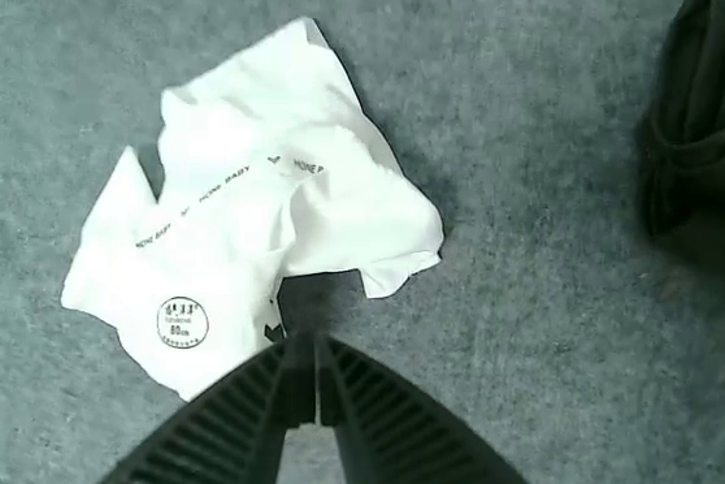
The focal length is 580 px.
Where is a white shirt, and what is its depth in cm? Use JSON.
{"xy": [257, 195], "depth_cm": 24.8}
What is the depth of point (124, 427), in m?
0.33
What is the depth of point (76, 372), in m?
0.34
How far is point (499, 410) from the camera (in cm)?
28.4
